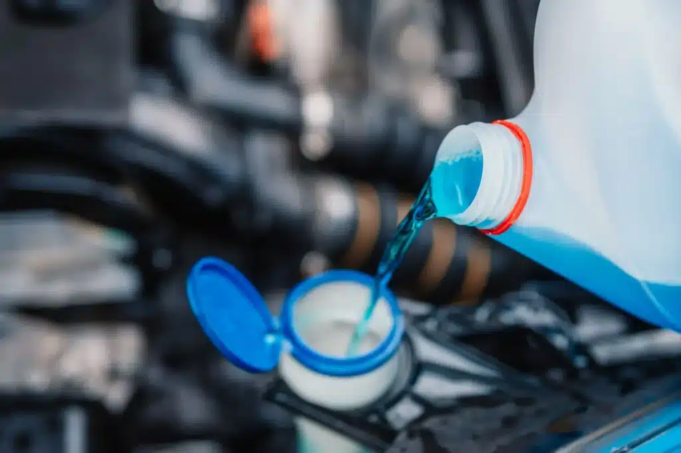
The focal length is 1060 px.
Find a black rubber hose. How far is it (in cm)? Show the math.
Pixel: (376, 223)
Edge pixels: (259, 193), (537, 277)
Size in the image = sqrt((537 - 259)**2 + (277 - 193)**2) = 290 px
True size ~ 17.1 cm
Depth = focal length * true size / size in the image = 1060 * 17.1 / 290 = 62.5 cm
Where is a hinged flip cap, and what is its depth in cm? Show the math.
Pixel: (264, 331)
Edge pixels: (189, 299), (395, 351)
Size in the image = sqrt((395 - 189)**2 + (351 - 299)**2) = 212 px
True size ~ 8.6 cm
Depth = focal length * true size / size in the image = 1060 * 8.6 / 212 = 43.0 cm
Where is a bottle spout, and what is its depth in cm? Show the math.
Pixel: (478, 175)
Edge pixels: (465, 225), (491, 123)
Size in the image = sqrt((491 - 465)**2 + (225 - 123)**2) = 105 px
True size ~ 3.8 cm
Depth = focal length * true size / size in the image = 1060 * 3.8 / 105 = 38.4 cm
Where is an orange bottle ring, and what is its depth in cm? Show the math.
Pixel: (525, 178)
Edge pixels: (505, 231), (521, 128)
Size in the image = sqrt((521 - 505)**2 + (231 - 128)**2) = 104 px
True size ~ 3.7 cm
Depth = focal length * true size / size in the image = 1060 * 3.7 / 104 = 37.7 cm
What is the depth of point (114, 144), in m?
0.53
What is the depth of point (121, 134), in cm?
52.7
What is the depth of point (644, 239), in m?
0.39
